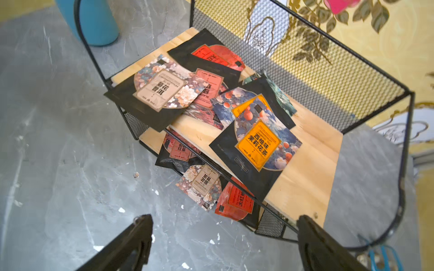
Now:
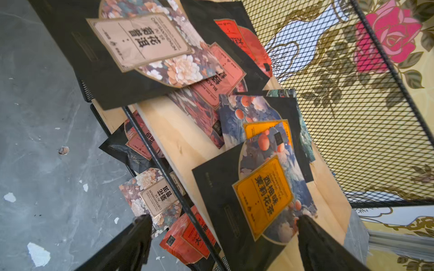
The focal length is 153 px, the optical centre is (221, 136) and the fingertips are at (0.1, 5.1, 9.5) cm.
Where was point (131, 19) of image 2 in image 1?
[150, 82]
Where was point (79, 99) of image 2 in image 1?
[131, 140]
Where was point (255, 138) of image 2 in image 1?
[241, 114]
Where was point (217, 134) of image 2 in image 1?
[217, 122]
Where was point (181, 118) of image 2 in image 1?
[194, 122]
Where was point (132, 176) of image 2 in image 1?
[180, 176]
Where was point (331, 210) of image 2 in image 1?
[321, 141]
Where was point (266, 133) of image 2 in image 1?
[248, 108]
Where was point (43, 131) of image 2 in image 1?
[121, 168]
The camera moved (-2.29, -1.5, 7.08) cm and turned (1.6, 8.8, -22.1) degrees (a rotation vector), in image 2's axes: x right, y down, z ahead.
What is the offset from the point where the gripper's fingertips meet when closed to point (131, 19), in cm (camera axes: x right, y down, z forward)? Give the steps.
Match in image 1: (150, 82)
Lens distortion: small, but non-square pixels can throw off triangulation
Depth by eye ≈ 10.5 cm
Right of the camera ≈ -6.2 cm
Down from the camera ≈ -7.5 cm
Offset = (right, down, depth) − fingertips = (-6.2, -7.5, 10.5) − (0.1, 5.1, 9.5) = (-6.3, -12.6, 1.0) cm
Between the fingers? no
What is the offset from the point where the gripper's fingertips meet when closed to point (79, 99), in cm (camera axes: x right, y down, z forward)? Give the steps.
Match in image 1: (131, 140)
Lens distortion: small
Without the rotation = (131, 140) rotated by (-1.6, -8.8, 22.1) degrees = (102, 102)
Parallax in x = 102 − 79 = 23 px
Pixels from centre = 102 − 221 = -119 px
Depth = (focal length × move right − pixels from centre × move ahead) ÷ parallax = (153 × (-2.29) − (-119) × 7.08) ÷ 23 = (-350.37 − (-842.52)) ÷ 23 = 492.15 ÷ 23 = 21.4 cm
Right of the camera ≈ -20.1 cm
Down from the camera ≈ -4.9 cm
Offset = (right, down, depth) − fingertips = (-20.1, -4.9, 21.4) − (0.1, 5.1, 9.5) = (-20.2, -10.0, 11.9) cm
Between the fingers? no
